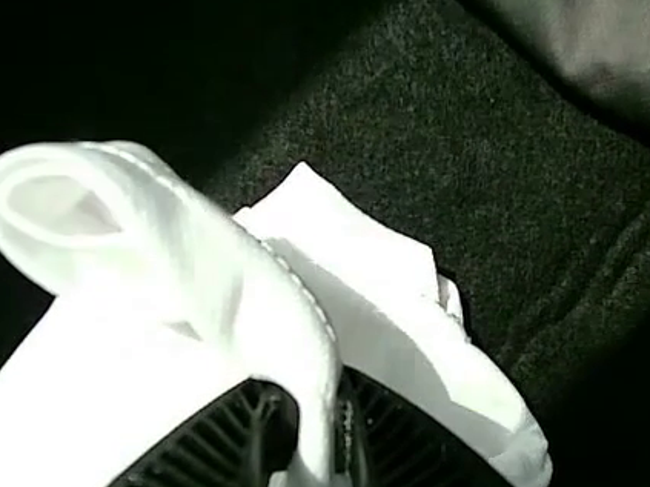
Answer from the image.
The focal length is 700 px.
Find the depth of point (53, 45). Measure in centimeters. Approx. 19.9 cm.
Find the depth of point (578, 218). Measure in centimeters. Approx. 17.5 cm.
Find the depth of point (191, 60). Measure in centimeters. Approx. 19.3 cm.
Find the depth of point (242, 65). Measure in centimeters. Approx. 19.1 cm.
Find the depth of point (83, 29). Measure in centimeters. Approx. 19.8 cm.
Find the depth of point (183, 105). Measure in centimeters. Approx. 19.2 cm.
